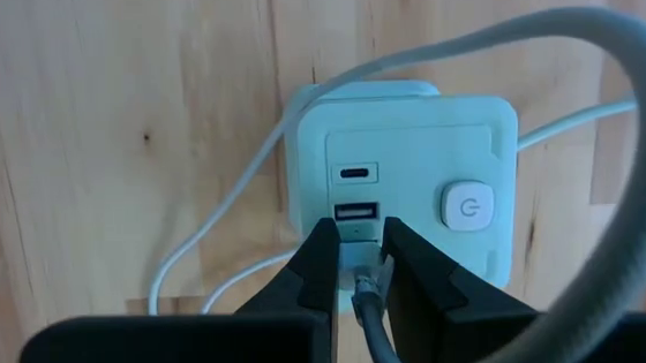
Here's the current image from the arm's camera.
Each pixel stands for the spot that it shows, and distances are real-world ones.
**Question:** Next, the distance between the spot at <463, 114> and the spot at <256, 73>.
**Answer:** 11.1 centimetres

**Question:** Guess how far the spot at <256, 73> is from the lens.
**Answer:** 18.4 centimetres

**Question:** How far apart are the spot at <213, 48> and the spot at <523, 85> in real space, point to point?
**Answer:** 15.8 centimetres

